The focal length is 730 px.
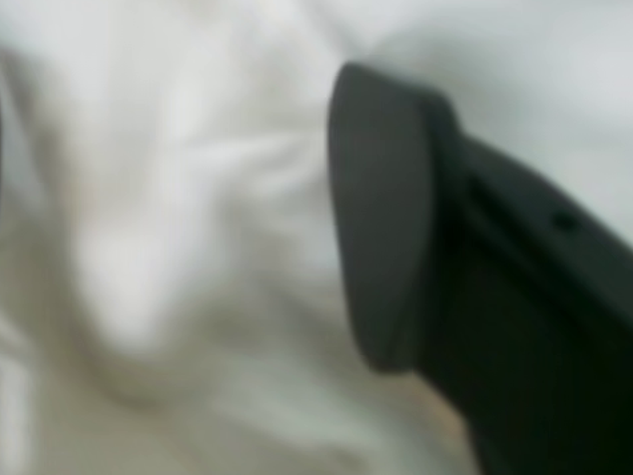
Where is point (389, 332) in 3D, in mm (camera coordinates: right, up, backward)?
(8, -12, -97)

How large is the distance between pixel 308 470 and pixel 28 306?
7.8 cm

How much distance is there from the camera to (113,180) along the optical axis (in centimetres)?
17.6

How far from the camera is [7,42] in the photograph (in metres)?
0.18

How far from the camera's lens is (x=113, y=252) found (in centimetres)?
17.5

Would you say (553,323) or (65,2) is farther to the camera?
(65,2)

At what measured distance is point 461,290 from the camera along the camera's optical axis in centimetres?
9.0

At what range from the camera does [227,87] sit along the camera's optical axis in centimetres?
17.4

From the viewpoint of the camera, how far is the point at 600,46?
0.17 metres

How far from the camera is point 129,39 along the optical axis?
0.578 ft

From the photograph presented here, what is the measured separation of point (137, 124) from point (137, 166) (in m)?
0.01

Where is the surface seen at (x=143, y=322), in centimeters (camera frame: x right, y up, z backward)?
(-4.2, -2.0, -17.4)

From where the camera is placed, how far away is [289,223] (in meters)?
0.17

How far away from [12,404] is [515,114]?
5.51 inches

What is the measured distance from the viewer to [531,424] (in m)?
0.08

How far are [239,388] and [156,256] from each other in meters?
0.04

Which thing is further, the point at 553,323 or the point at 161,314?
the point at 161,314

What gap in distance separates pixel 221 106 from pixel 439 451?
0.09 metres

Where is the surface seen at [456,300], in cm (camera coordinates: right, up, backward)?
(1.5, -0.7, -9.1)
